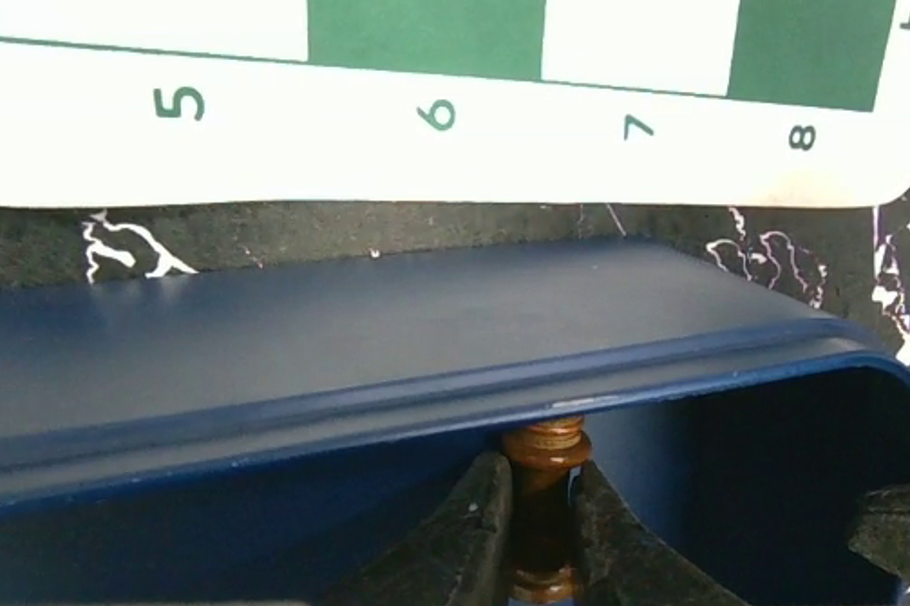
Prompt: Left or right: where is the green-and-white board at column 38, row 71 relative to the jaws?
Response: The green-and-white board at column 38, row 71? left.

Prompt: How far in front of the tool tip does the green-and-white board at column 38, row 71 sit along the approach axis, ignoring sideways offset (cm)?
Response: 1.2 centimeters along the approach axis.

